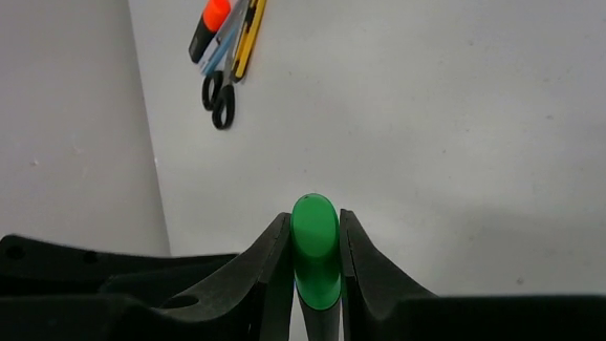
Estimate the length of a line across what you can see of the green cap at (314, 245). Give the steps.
Actual span ≈ 4.0 cm
Edges: (313, 194), (317, 309)
Span in pixels = √((317 − 313)² + (309 − 194)²) = 115 px
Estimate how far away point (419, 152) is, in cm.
26.2
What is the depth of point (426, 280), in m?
0.28
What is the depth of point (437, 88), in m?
0.24
